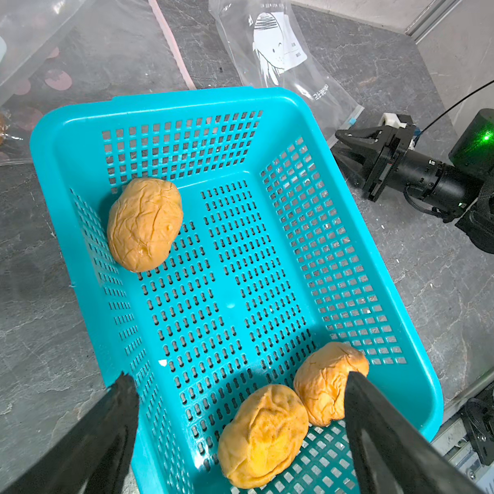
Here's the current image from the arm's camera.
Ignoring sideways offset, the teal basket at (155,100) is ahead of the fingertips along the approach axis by 8 inches.
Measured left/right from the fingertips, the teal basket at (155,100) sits 3 inches left.
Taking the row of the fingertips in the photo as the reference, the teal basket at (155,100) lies above it.
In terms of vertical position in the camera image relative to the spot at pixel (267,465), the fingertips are further up.
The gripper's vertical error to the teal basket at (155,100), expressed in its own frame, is 3 inches up.
